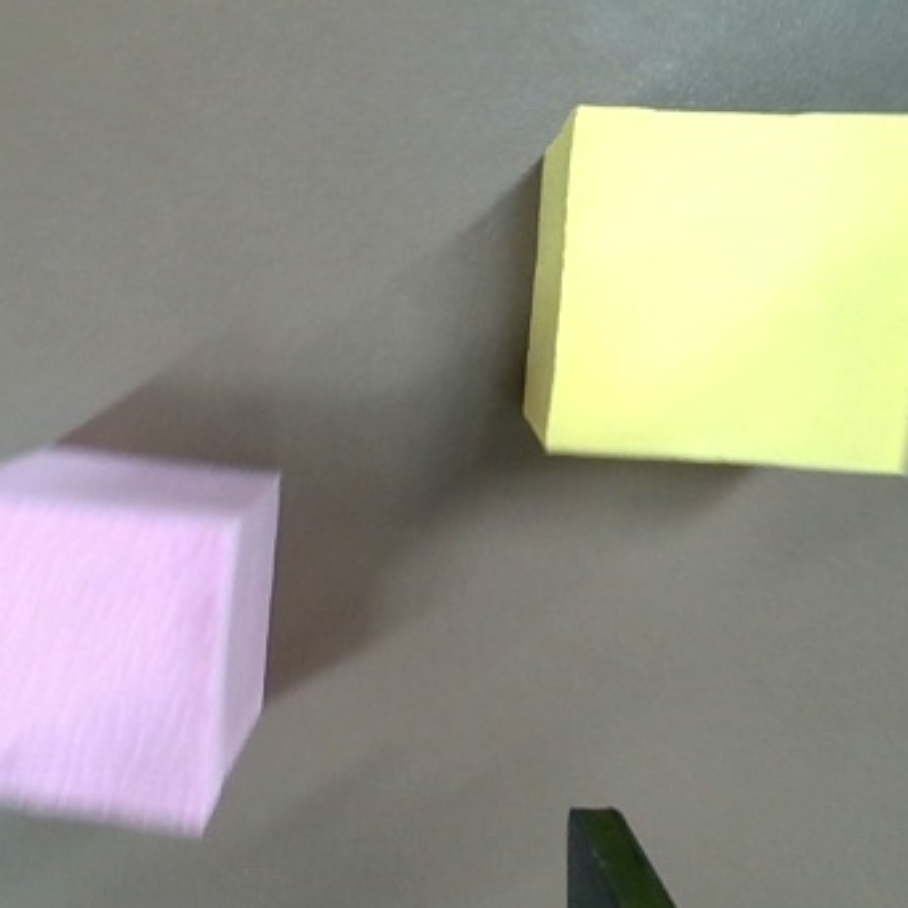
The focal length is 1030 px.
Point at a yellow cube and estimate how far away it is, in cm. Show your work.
Pixel: (733, 272)
Edges: (726, 461), (748, 115)
Span in pixels = sqrt((748 - 726)**2 + (461 - 115)**2) = 347 px
Actual span ~ 6.0 cm
Distance from the camera = focal length * actual span / span in pixels = 1030 * 6.0 / 347 = 17.8 cm
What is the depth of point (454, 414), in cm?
24.7
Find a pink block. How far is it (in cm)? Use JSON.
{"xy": [94, 584], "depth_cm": 19.0}
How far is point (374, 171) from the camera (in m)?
0.241
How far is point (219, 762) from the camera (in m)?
0.200
